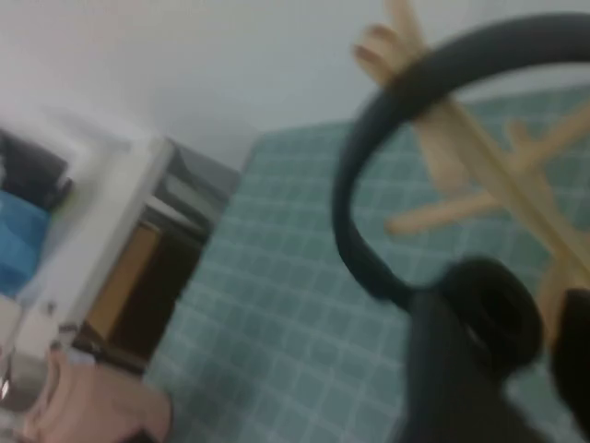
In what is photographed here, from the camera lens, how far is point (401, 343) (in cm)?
51.2

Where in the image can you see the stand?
(479,157)

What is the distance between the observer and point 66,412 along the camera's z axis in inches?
24.09

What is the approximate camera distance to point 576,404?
0.367 feet

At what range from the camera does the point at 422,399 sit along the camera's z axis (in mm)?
76

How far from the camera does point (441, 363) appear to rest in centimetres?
8.5

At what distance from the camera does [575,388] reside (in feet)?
0.37

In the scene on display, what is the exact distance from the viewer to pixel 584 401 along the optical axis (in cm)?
10.9
